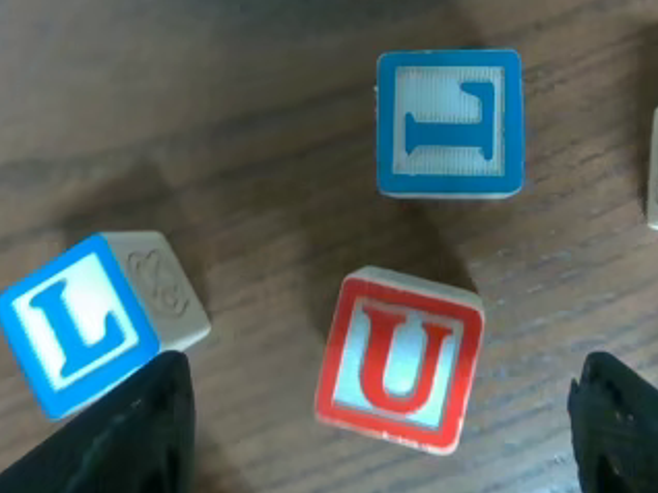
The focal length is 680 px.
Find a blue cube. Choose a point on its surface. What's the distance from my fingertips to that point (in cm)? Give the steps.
Where the fingertips would meet: pixel (370, 392), depth ≈ 9.5 cm
Blue cube: pixel (447, 90), depth ≈ 14.0 cm
Ahead = object depth - fingertip depth = 14.0 - 9.5 = 4.5 cm
Right of the fingertips ≈ 1.6 cm
Down from the fingertips ≈ -4.7 cm
Distance = √(ahead² + right² + down²) = √(4.5² + 1.6² + (-4.7)²) = 6.7 cm
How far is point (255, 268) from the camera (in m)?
0.172
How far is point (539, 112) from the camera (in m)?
0.168
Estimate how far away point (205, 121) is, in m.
0.177
